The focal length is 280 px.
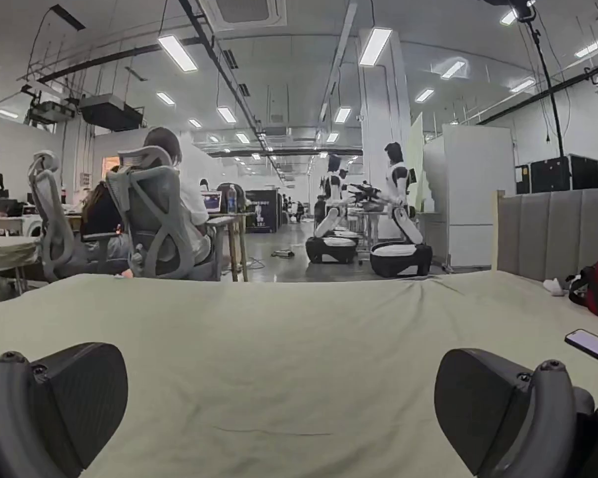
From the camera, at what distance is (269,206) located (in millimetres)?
7318

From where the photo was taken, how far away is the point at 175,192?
116.7 centimetres

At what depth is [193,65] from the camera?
4.047m

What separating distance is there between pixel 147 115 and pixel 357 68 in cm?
581.4

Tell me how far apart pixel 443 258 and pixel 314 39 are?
18.134 feet

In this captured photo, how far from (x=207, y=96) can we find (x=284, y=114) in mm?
2362

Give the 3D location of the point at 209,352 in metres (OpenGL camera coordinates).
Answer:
(-0.181, -0.237, -0.535)

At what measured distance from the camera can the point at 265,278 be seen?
320.1 cm

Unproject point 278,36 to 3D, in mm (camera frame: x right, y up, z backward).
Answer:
(-414, 4660, -5359)

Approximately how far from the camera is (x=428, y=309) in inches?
30.17

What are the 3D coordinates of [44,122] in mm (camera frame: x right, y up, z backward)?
(-6612, 2886, -4846)

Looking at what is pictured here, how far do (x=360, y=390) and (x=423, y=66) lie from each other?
787.6cm

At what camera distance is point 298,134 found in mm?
7898

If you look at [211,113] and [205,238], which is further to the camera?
[211,113]

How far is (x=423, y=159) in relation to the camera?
3.797 metres

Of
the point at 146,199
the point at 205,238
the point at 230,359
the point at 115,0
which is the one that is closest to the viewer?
the point at 230,359

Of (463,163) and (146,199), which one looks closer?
(146,199)

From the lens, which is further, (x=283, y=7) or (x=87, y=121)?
(x=87, y=121)

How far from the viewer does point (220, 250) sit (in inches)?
62.07

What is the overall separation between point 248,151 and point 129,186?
265.90 inches

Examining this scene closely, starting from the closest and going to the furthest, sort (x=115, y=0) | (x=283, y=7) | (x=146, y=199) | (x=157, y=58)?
(x=146, y=199)
(x=283, y=7)
(x=115, y=0)
(x=157, y=58)

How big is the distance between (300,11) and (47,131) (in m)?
6.841

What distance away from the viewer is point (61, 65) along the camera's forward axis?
449.8 centimetres
